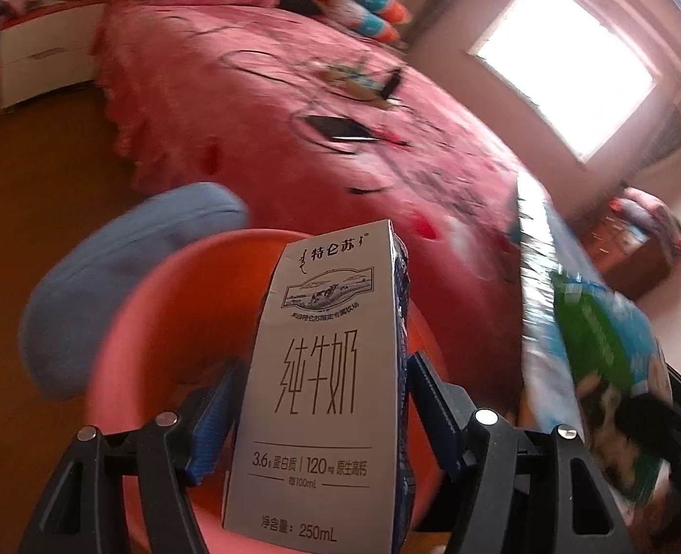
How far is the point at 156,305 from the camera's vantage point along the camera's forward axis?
0.431 ft

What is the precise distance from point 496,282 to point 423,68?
2880 millimetres

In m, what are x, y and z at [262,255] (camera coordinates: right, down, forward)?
(-0.051, -0.014, 0.189)

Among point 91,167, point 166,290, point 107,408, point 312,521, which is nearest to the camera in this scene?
point 312,521

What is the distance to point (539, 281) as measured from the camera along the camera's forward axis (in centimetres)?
24.8

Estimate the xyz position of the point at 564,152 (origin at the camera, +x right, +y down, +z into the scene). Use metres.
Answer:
(1.979, -1.092, 1.888)

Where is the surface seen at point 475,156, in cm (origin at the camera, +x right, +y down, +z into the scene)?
(38.9, -34.5, 74.4)

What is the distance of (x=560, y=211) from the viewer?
211.0cm

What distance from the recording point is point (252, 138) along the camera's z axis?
347 mm

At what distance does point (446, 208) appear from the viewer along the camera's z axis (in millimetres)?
426

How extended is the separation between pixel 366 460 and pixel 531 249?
32.5cm

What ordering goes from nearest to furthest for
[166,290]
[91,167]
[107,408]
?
1. [107,408]
2. [166,290]
3. [91,167]

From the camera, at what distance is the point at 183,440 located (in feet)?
0.216

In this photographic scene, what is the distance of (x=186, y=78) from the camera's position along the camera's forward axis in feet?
1.281

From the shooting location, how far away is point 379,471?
0.068 meters

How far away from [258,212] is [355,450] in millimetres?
312

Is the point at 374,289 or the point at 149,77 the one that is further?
the point at 149,77

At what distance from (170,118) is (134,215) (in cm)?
35.7

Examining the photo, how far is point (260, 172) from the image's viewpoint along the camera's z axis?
338 millimetres

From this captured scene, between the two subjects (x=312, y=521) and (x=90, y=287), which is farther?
(x=90, y=287)

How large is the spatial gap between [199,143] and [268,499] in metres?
0.445

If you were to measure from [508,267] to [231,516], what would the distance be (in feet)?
1.562

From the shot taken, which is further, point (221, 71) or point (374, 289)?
point (221, 71)
